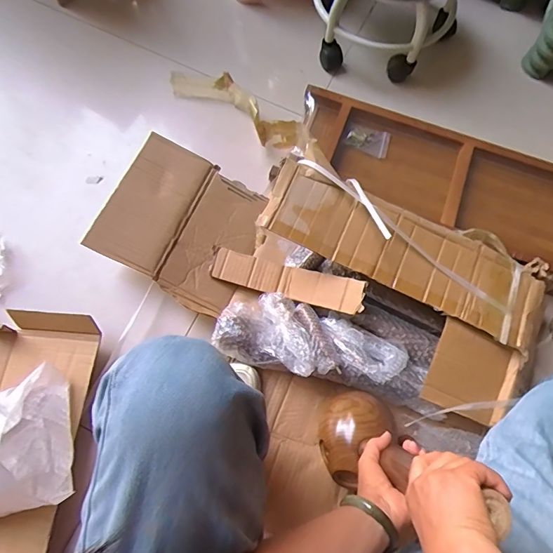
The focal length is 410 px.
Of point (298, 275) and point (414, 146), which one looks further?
point (414, 146)

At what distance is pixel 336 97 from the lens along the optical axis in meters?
0.897

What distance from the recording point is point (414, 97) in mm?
1026

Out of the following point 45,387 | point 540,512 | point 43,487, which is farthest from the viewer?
point 45,387

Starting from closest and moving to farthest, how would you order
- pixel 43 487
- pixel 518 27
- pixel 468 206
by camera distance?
pixel 43 487 < pixel 468 206 < pixel 518 27

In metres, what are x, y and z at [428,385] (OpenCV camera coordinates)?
(0.251, 0.180, 0.676)

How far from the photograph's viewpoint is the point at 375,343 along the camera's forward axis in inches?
27.77

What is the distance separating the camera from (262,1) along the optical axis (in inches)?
42.63

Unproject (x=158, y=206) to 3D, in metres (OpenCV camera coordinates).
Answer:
(-0.224, -0.133, 0.777)

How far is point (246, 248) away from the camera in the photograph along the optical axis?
84.1cm

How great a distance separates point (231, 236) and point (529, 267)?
1.842 feet

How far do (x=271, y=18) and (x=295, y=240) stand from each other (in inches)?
30.34

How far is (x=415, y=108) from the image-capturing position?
1.031 m

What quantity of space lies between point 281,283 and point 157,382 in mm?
503

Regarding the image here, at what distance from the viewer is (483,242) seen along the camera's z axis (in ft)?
2.474

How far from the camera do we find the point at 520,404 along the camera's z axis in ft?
2.187

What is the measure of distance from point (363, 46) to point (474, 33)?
342mm

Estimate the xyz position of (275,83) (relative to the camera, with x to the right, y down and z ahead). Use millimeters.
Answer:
(-3, -574, 1212)

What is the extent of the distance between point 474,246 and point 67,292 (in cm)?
78.9

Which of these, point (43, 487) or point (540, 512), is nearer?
point (540, 512)

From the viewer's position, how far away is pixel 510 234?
2.702 ft

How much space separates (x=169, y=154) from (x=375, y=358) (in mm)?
550

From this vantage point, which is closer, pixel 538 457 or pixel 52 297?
pixel 538 457
